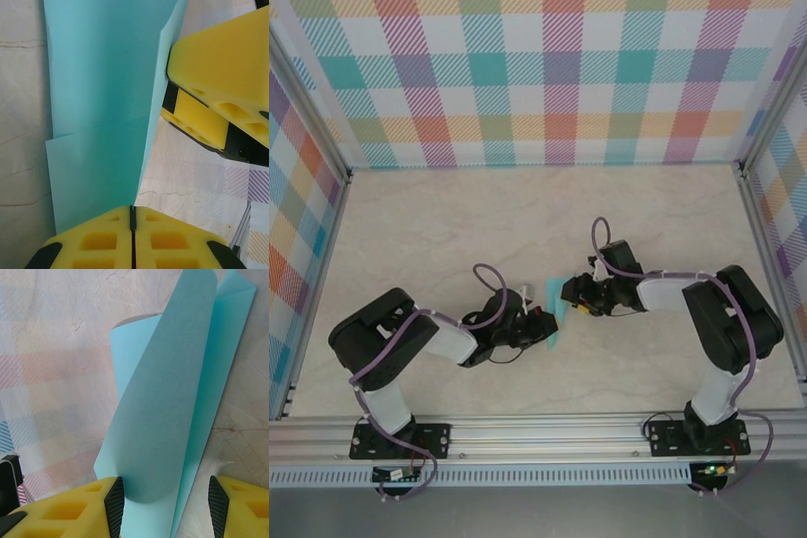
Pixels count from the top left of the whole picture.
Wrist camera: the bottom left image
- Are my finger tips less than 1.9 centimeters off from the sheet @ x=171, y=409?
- No.
